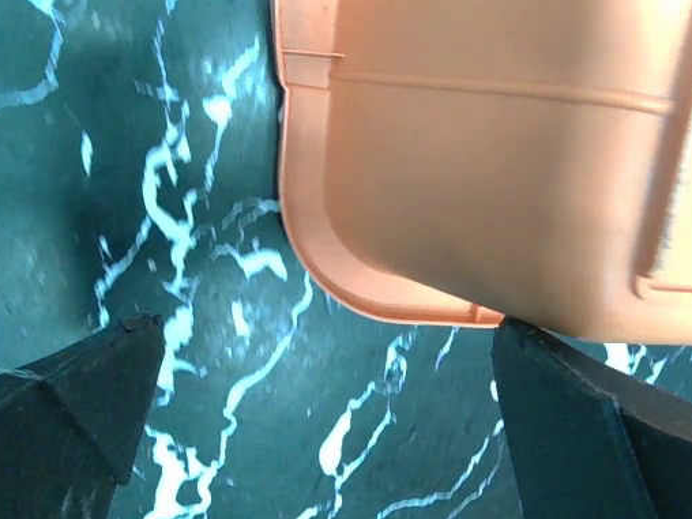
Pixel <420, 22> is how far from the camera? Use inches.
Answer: 5.6
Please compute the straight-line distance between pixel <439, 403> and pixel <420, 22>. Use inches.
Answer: 5.7
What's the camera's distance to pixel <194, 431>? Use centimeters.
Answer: 20.4
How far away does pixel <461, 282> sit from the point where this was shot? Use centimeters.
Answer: 14.6
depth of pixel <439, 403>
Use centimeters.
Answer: 23.1
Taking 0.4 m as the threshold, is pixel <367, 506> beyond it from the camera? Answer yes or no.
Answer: no
